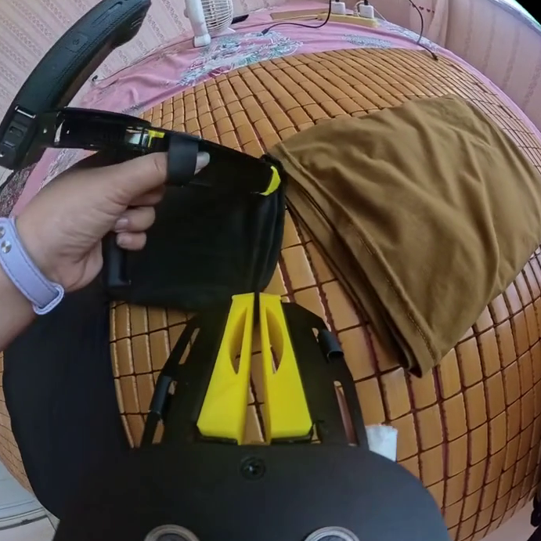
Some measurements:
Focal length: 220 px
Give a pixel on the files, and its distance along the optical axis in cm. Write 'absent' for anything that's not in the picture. absent
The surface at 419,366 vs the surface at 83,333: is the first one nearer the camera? Yes.
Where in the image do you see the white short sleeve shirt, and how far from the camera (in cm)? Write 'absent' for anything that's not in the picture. absent
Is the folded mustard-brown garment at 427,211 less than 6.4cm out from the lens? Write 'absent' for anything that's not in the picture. No.
